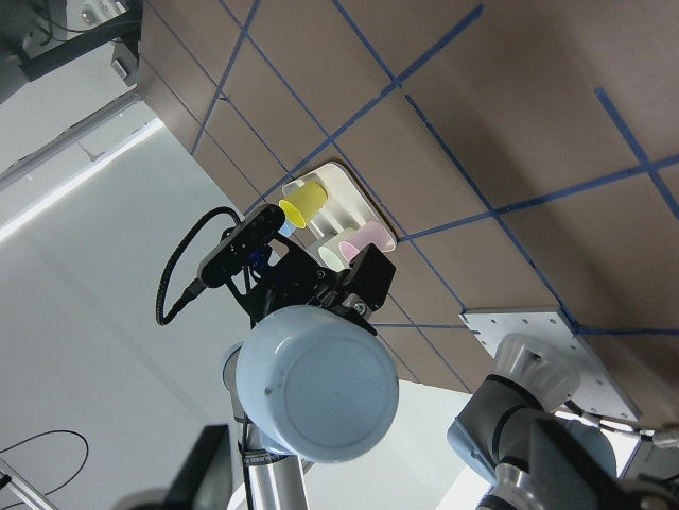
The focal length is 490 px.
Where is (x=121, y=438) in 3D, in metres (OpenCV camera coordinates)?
(-1.044, 0.868, 2.335)

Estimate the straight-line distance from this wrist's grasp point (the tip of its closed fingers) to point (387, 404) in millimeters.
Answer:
64

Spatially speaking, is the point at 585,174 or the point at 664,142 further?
the point at 585,174

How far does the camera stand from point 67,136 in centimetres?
137.5

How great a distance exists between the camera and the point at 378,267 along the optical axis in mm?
349

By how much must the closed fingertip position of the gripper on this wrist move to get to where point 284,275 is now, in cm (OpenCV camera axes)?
(-5.7, -4.1, 22.9)

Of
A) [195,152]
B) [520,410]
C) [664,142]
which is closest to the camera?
[664,142]

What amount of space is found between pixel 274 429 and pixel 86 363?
2443 millimetres

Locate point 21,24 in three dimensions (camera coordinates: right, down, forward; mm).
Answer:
(-720, -517, 1100)

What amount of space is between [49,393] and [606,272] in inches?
94.74

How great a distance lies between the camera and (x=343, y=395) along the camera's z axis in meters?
0.221

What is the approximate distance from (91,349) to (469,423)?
2.076 m

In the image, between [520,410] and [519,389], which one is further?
[519,389]

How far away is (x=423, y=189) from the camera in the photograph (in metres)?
0.816

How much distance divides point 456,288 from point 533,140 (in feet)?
1.360

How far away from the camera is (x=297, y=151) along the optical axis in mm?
1028

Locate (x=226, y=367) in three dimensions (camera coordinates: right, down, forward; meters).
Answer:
(-0.128, 0.124, 0.548)

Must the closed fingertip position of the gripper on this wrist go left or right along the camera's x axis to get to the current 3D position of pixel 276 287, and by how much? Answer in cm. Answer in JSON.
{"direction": "left", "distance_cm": 6.3}

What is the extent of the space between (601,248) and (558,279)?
108 mm

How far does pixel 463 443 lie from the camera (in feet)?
2.635

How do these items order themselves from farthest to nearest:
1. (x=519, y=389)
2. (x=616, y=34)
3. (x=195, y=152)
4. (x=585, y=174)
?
(x=195, y=152) > (x=519, y=389) > (x=585, y=174) > (x=616, y=34)

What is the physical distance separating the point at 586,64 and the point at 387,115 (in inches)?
12.35

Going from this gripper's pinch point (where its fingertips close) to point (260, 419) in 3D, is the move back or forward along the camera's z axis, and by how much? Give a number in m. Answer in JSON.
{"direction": "forward", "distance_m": 0.075}

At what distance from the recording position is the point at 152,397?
240.0 centimetres

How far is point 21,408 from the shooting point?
7.254 feet

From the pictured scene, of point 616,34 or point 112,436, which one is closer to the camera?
point 616,34

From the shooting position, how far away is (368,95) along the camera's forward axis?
29.59 inches
